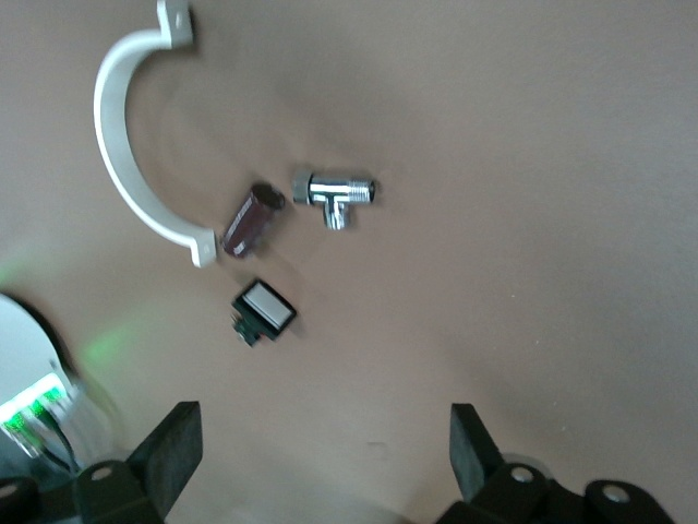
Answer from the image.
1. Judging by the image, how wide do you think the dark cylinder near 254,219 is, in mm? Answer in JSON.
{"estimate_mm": 24}
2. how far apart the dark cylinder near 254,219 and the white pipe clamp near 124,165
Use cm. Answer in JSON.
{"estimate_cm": 14.0}
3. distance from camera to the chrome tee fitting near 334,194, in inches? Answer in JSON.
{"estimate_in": 11.8}
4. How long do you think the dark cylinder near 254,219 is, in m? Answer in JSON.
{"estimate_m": 0.065}
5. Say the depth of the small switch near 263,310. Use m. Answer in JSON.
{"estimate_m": 0.363}
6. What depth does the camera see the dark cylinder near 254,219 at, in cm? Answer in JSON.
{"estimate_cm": 32.4}
